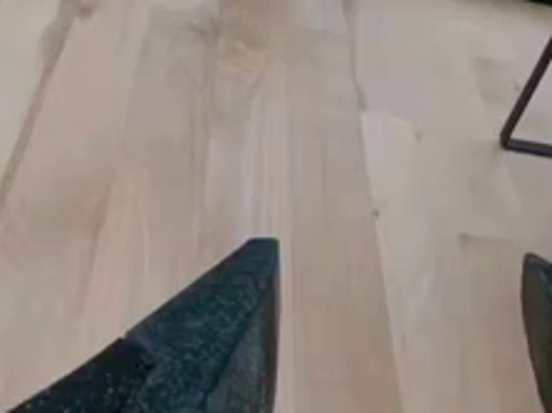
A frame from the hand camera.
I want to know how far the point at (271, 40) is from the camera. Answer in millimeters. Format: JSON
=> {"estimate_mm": 525}
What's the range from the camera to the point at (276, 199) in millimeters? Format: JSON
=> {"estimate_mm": 418}
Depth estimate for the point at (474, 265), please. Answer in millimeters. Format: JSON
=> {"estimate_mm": 415}
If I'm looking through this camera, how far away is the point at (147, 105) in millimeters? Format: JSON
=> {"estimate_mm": 448}
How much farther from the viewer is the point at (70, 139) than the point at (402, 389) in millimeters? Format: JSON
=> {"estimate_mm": 64}
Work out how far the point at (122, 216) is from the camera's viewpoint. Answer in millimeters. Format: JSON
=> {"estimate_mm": 386}
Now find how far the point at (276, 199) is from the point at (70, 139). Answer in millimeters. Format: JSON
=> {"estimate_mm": 111}
